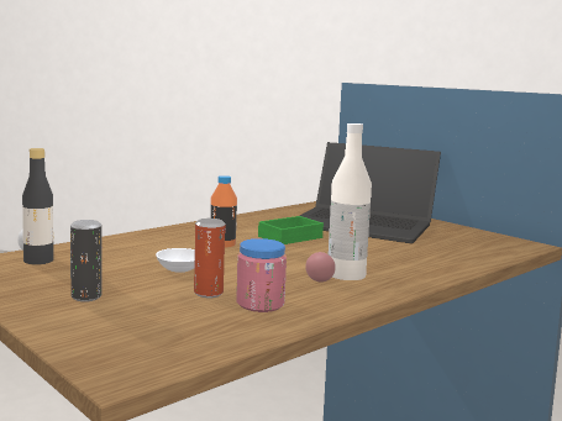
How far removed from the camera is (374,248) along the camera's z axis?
1.56 meters

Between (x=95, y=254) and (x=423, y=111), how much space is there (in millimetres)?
1086

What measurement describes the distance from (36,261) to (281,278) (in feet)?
1.70

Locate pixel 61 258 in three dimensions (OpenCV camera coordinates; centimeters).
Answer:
(-45.6, 10.2, 135.4)

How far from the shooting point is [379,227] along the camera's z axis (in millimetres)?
1708

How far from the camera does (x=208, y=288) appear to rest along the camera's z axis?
46.27 inches

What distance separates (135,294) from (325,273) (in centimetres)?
35.7

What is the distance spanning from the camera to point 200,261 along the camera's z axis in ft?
3.83

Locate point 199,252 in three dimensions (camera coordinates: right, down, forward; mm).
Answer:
(-143, 74, 1166)

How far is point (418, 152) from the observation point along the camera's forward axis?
1.85m

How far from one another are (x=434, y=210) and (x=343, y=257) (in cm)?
64.7

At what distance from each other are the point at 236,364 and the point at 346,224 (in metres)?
0.44

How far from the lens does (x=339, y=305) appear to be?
1.19 m

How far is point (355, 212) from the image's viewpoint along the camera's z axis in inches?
51.05

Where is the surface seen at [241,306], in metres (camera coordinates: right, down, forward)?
(-0.068, 0.164, 1.149)

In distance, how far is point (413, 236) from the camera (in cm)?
164.0

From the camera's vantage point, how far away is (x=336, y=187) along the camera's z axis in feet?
4.27
